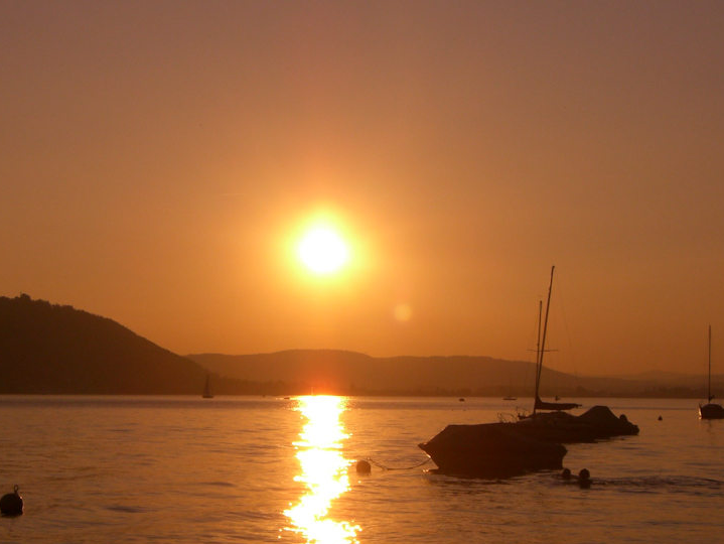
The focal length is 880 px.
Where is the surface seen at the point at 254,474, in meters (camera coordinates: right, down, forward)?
(-5.94, 11.21, 48.02)

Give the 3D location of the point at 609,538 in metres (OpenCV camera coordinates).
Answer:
(7.90, 8.52, 27.96)

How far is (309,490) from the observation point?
4158cm

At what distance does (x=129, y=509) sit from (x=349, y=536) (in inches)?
397

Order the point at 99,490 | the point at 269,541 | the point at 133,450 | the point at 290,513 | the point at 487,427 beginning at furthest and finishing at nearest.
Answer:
the point at 133,450 > the point at 487,427 > the point at 99,490 > the point at 290,513 > the point at 269,541

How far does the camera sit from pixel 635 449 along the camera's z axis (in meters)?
74.2

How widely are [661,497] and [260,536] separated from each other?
67.4ft

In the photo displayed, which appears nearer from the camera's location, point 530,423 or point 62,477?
point 62,477

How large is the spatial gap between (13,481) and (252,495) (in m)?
13.0

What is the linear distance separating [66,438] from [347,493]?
4563 cm

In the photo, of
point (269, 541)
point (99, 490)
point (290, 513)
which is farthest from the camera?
point (99, 490)

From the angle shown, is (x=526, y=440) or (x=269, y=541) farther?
(x=526, y=440)

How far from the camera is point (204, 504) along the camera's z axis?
3496 cm

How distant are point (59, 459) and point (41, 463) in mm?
3207

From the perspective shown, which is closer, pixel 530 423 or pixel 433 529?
pixel 433 529

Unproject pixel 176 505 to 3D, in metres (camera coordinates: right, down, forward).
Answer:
(-7.35, 9.27, 34.48)

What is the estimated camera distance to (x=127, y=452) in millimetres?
61700

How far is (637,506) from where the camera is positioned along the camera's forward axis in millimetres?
36250

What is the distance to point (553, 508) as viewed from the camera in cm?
3543

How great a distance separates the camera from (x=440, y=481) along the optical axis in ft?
152

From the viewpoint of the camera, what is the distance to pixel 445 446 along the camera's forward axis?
4943 cm

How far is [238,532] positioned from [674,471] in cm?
3303

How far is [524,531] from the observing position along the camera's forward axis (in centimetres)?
2922
